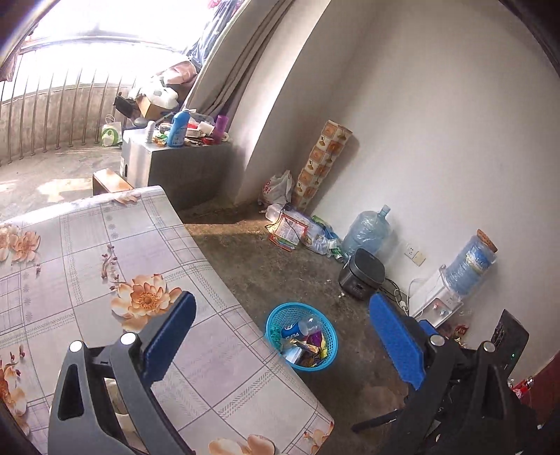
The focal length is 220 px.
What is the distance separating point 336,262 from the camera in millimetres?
1446

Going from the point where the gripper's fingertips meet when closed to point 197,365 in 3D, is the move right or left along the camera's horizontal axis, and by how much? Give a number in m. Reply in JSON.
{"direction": "left", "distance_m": 0.102}

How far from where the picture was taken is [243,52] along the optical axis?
992 millimetres

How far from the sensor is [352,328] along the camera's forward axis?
3.335 ft

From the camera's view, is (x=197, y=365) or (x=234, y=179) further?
(x=234, y=179)

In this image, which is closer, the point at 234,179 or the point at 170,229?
the point at 170,229

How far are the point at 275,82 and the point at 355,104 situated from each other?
2.239 ft

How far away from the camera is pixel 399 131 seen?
4.072ft

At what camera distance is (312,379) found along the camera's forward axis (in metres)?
0.71

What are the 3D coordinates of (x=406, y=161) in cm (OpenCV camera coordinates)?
(90.1, -52.9, 128.3)

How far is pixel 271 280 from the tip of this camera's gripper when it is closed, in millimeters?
957

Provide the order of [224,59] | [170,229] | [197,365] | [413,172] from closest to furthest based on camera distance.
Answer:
[197,365] < [170,229] < [224,59] < [413,172]

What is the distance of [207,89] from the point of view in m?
1.06

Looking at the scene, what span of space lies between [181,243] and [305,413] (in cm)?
34.3

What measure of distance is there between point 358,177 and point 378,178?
161 mm

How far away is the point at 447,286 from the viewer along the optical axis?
1.10 meters

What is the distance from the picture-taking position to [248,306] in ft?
2.89

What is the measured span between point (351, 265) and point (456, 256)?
917 millimetres

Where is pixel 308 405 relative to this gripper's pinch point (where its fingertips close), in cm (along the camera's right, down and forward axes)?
(3.8, 19.5, 9.5)

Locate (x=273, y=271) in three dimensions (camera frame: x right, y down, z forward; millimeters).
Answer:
(-34, 183, 1125)

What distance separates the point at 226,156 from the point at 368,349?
4.524 ft

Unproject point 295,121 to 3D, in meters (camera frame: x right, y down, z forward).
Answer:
(0.101, -0.786, 1.334)

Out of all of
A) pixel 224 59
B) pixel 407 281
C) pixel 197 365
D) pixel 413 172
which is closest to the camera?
pixel 197 365

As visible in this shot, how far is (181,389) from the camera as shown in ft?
0.60

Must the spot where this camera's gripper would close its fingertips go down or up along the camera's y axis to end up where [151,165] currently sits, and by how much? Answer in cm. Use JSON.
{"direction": "up", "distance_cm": 34.9}

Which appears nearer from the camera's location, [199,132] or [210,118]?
[199,132]

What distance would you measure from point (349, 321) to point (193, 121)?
1425 mm
